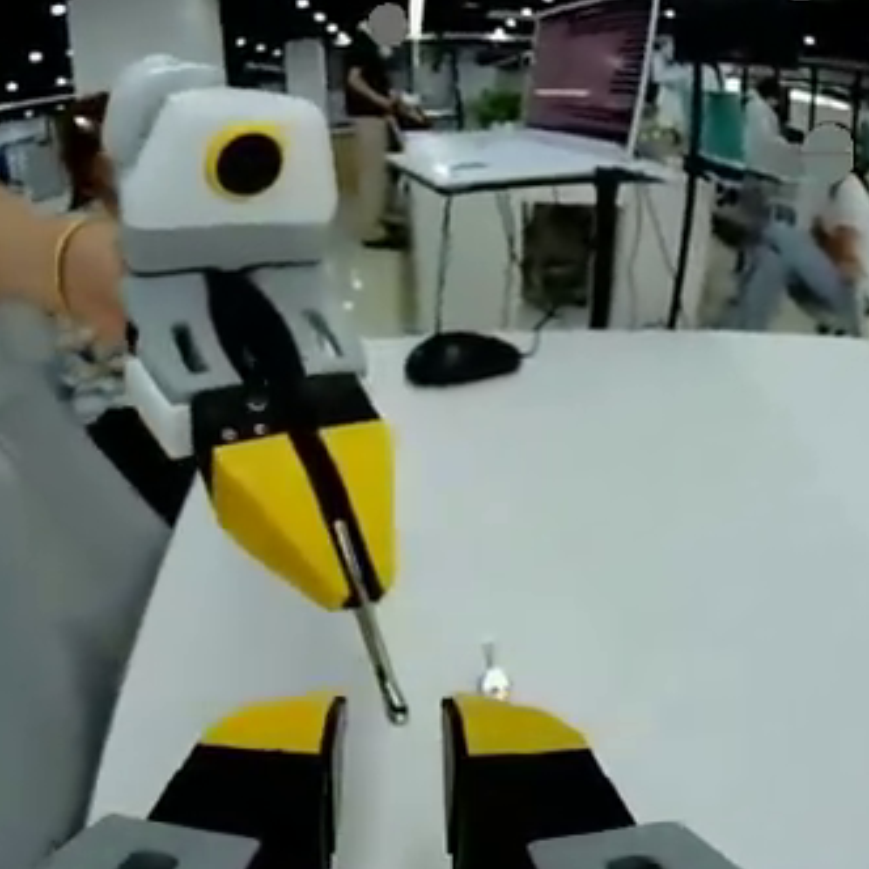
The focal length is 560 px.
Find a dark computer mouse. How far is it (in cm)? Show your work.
Position in the image: (443, 359)
Edge pixels: (407, 359), (519, 359)
Size in pixels = 519 - 407 = 112 px
Physical size ≈ 10.6 cm
Distance from the camera = focal length × physical size / size in pixels = 560 × 10.6 / 112 = 53.0 cm
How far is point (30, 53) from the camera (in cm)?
332.5
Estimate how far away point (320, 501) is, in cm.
14.5
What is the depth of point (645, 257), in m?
1.822
